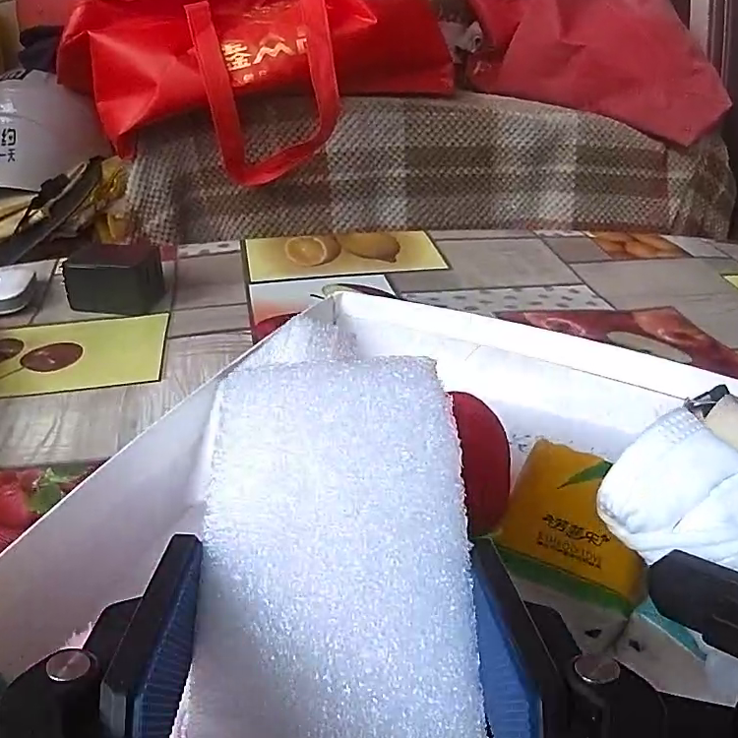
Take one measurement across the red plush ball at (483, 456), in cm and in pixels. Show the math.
Physical span ≈ 4.2 cm
Edges: (473, 395), (496, 526)
Span in pixels = sqrt((496 - 473)^2 + (526 - 395)^2) = 133 px
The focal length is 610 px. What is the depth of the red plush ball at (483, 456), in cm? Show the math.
Depth = focal length * physical span / span in pixels = 610 * 4.2 / 133 = 19.3 cm
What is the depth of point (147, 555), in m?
0.20
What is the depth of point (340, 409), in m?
0.13
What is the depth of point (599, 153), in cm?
59.1
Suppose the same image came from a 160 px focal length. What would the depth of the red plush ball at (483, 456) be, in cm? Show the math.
Depth = focal length * physical span / span in pixels = 160 * 4.2 / 133 = 5.1 cm
